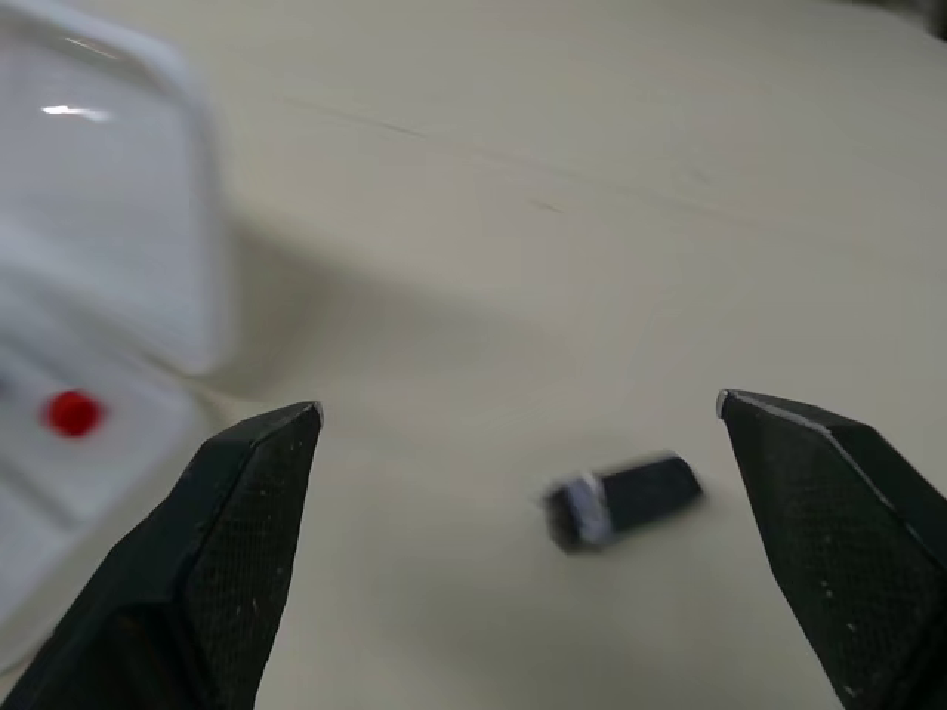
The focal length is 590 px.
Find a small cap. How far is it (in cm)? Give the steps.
Pixel: (74, 413)
Edges: (45, 414), (102, 414)
Span in the image = 102 - 45 = 57 px
True span: about 1.6 cm
Depth = focal length * true span / span in the image = 590 * 1.6 / 57 = 16.6 cm
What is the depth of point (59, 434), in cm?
17.1
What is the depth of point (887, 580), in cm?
6.2
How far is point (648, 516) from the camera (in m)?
0.14
